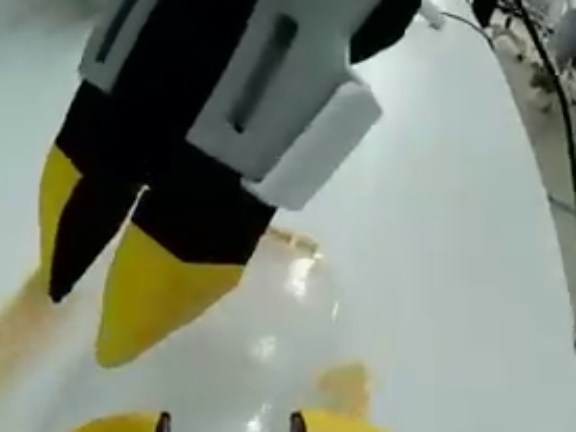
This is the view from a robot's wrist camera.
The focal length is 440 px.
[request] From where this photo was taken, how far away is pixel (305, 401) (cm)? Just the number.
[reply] 21.4
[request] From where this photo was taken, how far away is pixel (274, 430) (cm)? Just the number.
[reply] 20.0
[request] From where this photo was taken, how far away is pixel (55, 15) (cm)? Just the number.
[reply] 49.7
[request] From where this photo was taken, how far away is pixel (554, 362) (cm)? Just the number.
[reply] 26.0
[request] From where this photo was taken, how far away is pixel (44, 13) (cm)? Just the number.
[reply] 50.2
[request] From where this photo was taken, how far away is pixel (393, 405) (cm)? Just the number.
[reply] 22.1
